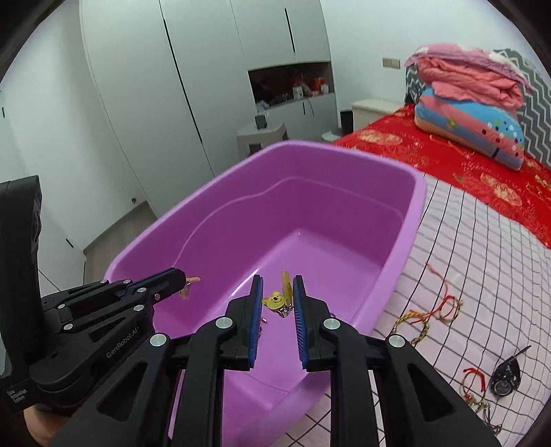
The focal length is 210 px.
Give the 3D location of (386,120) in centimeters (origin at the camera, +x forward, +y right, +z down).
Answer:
(94.0, 61.2, -63.6)

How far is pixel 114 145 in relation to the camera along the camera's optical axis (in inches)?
50.77

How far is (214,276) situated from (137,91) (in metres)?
1.30

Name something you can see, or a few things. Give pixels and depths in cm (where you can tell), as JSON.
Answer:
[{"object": "purple tub", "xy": [410, 213], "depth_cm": 17.0}, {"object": "small trinket", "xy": [185, 290], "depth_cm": 18.3}, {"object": "bear charm", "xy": [274, 299]}]

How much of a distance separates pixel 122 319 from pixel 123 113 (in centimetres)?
138.0

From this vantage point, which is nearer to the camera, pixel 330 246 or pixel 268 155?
pixel 268 155

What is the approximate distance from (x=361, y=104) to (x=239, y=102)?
99.8cm

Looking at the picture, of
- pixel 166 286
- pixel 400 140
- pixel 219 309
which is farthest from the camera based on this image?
pixel 400 140

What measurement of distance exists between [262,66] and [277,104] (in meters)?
0.43

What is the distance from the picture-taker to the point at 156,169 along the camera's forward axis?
1.21 m

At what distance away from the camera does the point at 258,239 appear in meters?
0.38

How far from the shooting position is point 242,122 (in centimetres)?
143.4

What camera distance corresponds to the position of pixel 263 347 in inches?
11.27

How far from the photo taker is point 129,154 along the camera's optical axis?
1029 mm

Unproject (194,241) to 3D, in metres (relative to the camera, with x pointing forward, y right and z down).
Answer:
(0.284, -0.116, 0.010)

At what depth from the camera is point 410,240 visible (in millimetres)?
150

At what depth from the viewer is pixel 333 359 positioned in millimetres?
63
